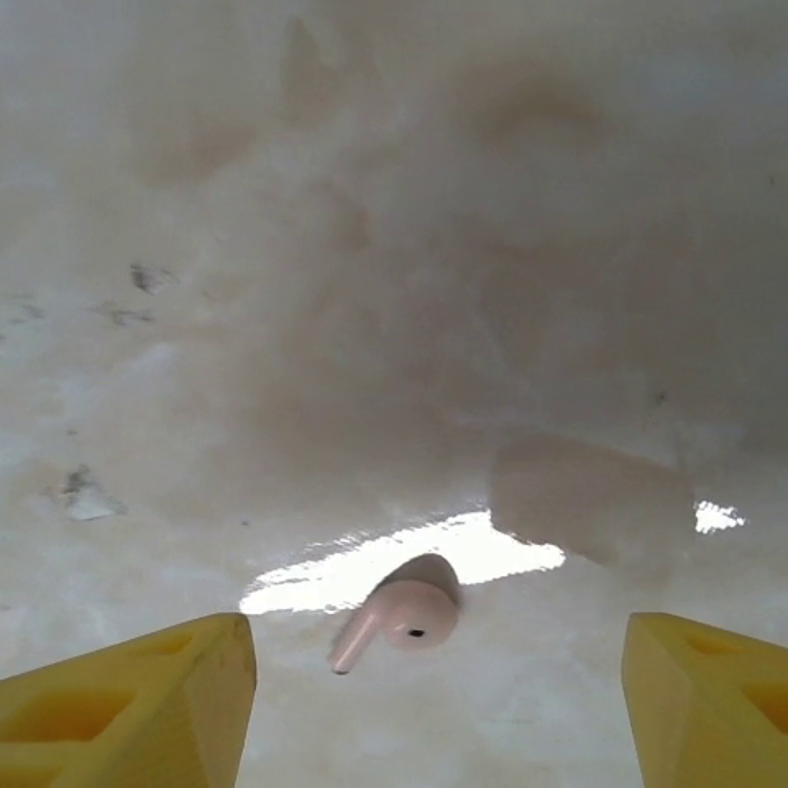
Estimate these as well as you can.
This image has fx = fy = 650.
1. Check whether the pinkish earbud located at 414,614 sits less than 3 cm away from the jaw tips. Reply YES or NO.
NO
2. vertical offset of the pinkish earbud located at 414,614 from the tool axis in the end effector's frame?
3.2 cm down
